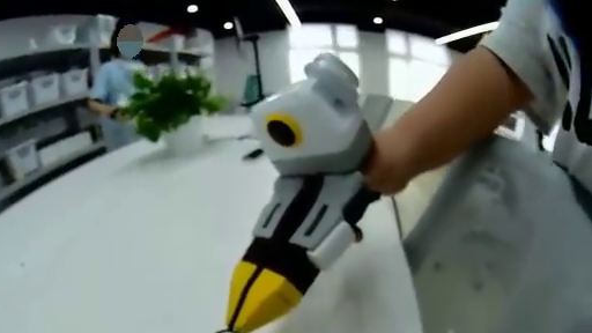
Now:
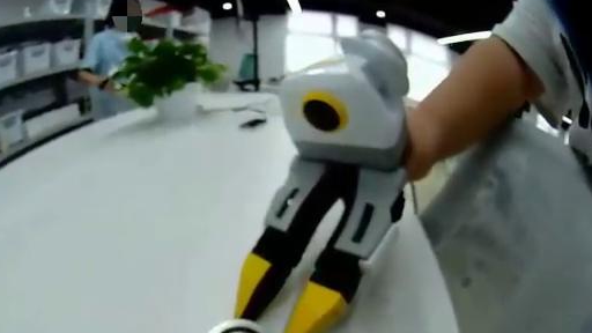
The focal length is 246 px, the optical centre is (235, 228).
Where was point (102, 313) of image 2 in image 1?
out of view
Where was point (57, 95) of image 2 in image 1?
[68, 123]
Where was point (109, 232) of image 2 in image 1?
[126, 269]
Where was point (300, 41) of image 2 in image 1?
[302, 56]
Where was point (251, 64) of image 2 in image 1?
[255, 85]
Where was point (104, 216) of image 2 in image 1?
[122, 254]
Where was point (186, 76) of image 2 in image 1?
[190, 110]
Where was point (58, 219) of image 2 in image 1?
[81, 255]
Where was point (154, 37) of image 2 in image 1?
[160, 62]
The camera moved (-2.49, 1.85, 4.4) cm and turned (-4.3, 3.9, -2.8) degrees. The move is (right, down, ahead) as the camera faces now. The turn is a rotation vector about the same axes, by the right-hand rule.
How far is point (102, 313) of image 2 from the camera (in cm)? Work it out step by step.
In image 1: out of view, so can't triangulate
Estimated depth ≈ 15.8 cm
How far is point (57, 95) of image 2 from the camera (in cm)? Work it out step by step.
In image 1: (68, 123)
Lens distortion: too large to triangulate
Estimated depth ≈ 183.7 cm
